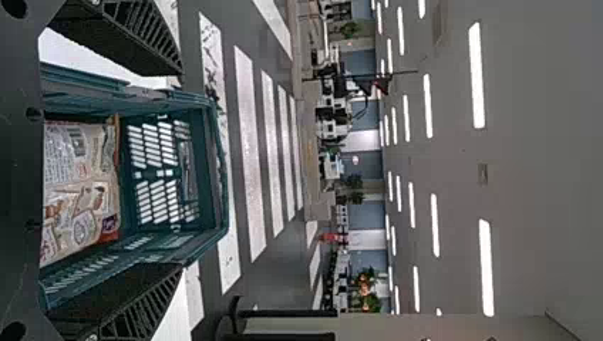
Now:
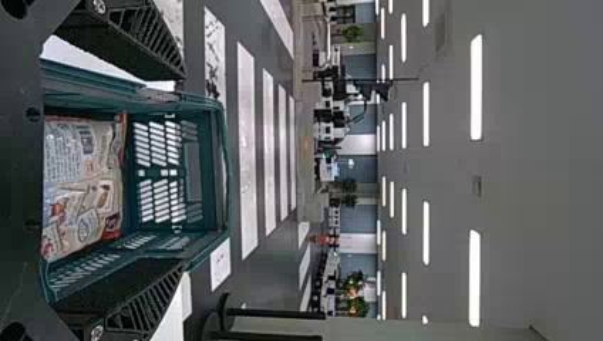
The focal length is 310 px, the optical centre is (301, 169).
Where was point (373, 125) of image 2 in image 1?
[375, 121]
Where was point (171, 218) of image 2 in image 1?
[169, 218]
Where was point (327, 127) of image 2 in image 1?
[329, 125]
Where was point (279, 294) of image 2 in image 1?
[290, 294]
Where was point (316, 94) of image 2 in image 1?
[316, 93]
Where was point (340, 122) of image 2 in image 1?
[342, 120]
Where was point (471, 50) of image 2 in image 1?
[469, 38]
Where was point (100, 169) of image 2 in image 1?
[93, 171]
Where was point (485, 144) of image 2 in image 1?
[489, 132]
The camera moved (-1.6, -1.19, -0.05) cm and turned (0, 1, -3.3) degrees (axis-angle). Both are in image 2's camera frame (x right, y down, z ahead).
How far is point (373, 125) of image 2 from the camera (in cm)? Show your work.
In image 1: (375, 121)
Lens distortion: small
Corrected for the turn = (375, 121) rotated by (0, -1, 3.3) degrees = (372, 125)
Disparity in x = 372 - 373 = -1 px, too small to triangulate
Estimated depth: about 1368.8 cm
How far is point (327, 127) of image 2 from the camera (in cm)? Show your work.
In image 1: (329, 125)
Lens distortion: small
Corrected for the turn = (329, 125) rotated by (0, -1, 3.3) degrees = (326, 127)
Disparity in x = 326 - 327 = -1 px, too small to triangulate
Estimated depth: about 925.8 cm
